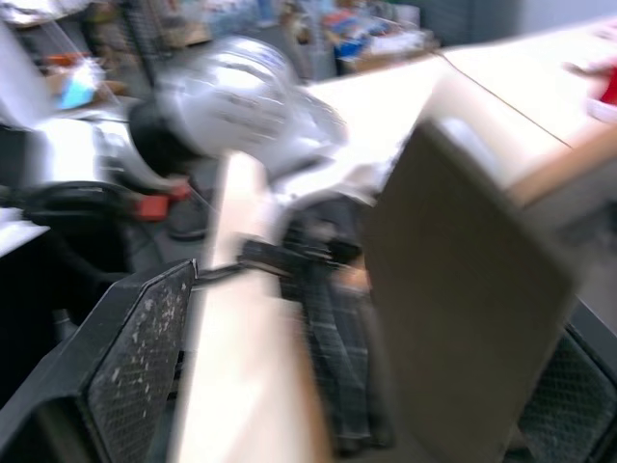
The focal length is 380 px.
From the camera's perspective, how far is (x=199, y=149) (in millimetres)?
237

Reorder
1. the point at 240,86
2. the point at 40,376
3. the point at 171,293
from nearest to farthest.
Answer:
the point at 40,376, the point at 171,293, the point at 240,86

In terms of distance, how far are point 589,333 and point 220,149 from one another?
210 mm

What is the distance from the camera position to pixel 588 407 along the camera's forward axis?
0.199ft

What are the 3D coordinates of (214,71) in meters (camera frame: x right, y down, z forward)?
(-0.050, -0.090, 0.215)

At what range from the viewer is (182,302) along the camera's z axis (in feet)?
0.299

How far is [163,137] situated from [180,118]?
2.1 centimetres

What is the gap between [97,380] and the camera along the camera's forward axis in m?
0.057

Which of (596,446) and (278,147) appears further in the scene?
(278,147)

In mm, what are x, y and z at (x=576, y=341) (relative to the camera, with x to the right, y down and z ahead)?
(45, 18, 62)

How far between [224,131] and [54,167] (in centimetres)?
11.3

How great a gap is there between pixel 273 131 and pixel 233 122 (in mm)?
24

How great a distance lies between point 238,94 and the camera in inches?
8.39

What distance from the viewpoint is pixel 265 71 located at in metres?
0.216

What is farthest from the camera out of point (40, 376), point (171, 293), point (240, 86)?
point (240, 86)

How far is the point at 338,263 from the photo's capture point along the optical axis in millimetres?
187

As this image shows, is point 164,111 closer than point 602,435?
No

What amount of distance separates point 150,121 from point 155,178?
0.040m

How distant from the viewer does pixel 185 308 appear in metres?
0.093

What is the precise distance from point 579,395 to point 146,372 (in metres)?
0.075

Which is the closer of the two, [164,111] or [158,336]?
[158,336]

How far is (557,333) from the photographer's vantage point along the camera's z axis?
64 mm

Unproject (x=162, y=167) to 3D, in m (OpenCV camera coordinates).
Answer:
(-0.094, -0.043, 0.253)
